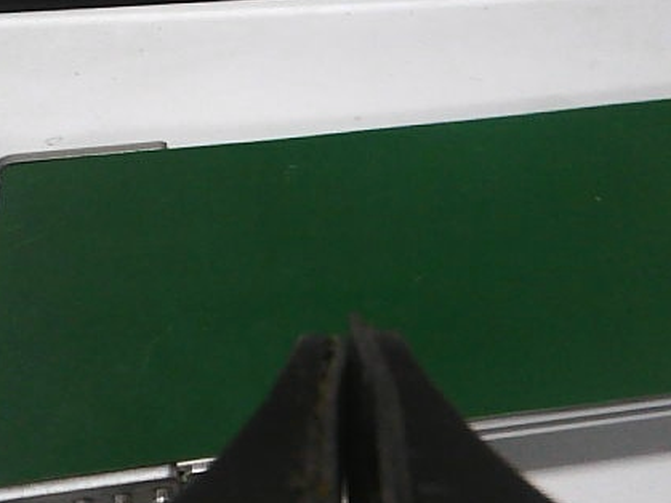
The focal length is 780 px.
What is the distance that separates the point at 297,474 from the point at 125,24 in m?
0.486

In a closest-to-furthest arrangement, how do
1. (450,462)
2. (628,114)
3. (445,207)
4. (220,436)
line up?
1. (450,462)
2. (220,436)
3. (445,207)
4. (628,114)

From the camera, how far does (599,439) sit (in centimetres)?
34.9

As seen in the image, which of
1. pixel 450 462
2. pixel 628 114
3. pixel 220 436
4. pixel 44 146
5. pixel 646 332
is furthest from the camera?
pixel 44 146

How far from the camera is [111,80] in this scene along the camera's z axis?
1.593ft

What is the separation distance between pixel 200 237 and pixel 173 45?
0.208m

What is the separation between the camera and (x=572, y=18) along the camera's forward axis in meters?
0.532

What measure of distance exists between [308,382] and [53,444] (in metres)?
0.224

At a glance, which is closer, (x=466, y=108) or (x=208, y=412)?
(x=208, y=412)

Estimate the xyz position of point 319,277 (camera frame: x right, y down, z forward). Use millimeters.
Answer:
(-7, 11, 337)

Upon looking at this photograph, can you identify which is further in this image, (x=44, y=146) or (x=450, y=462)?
(x=44, y=146)

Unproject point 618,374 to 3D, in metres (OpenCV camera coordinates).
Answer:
(0.113, 0.048, 0.316)

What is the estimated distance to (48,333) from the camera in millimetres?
320

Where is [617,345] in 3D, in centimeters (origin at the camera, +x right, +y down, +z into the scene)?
(11.5, 3.8, 32.3)

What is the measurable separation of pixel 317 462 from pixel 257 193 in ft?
0.933

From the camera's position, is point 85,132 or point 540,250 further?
point 85,132

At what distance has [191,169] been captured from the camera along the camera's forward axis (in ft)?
1.201

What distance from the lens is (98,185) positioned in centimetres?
35.9

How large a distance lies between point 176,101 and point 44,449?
24.7 cm

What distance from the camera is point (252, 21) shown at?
0.519 m

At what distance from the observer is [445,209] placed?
0.358 m

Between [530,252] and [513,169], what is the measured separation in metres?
0.047

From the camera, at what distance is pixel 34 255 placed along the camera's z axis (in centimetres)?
33.9
